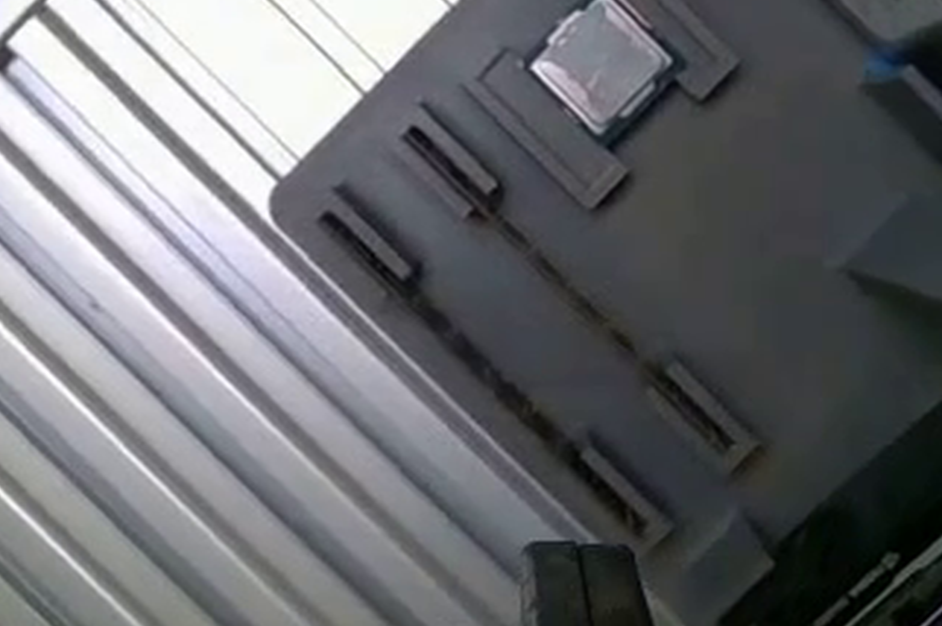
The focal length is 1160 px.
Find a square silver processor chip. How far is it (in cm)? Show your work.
Pixel: (601, 62)
Edges: (562, 22), (643, 103)
Apparent size = √((643 − 562)² + (103 − 22)²) = 115 px
Physical size ≈ 3.4 cm
Depth = focal length × physical size ÷ apparent size = 1160 × 3.4 ÷ 115 = 34.3 cm
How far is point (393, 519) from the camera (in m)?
0.38
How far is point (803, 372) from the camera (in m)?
0.36
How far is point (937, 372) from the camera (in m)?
0.36
